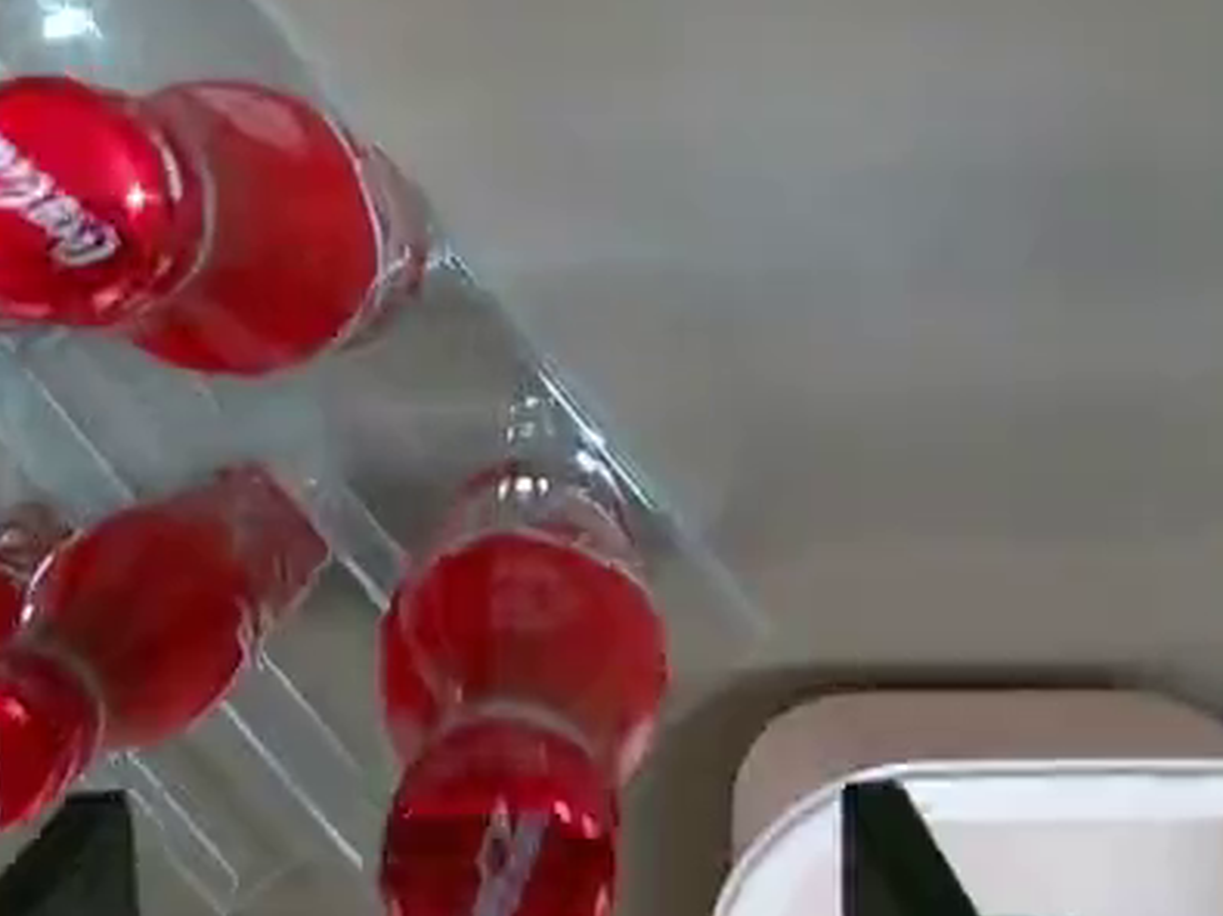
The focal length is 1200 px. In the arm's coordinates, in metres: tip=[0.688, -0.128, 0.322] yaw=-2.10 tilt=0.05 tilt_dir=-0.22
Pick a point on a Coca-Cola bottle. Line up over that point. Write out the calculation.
Coca-Cola bottle: pixel (500, 756)
Where the gripper would land: (498, 793)
Error right in the image ≈ 0.001 m
Error up in the image ≈ 0.010 m
Image right, in the arm's axes = (cos(yaw), sin(yaw)) = (cos(-2.10), sin(-2.10)) = (-0.505, -0.863)
Image up, in the arm's axes = (-sin(yaw), cos(yaw)) = (0.863, -0.505)
Move = error right * image right + error up * image up = 0.001 * (-0.505, -0.863) + 0.010 * (0.863, -0.505) = (0.008, -0.006) m
Target = tip + move = (0.688, -0.128) + (0.008, -0.006) = (0.696, -0.134) m
Length of the move = sqrt(0.008^2 + (-0.006)^2) = 0.010 m
Lined up already (within 0.02 m)? 0.010 < 0.02, so yes
